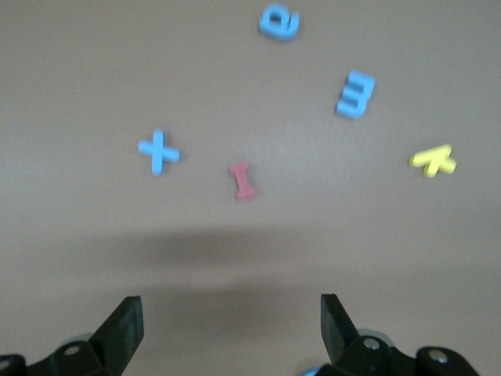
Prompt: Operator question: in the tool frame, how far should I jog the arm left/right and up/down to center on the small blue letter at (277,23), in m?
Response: It's 0.035 m right and 0.196 m up in the gripper's frame.

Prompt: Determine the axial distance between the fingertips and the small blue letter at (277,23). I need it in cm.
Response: Looks like 13.2 cm.

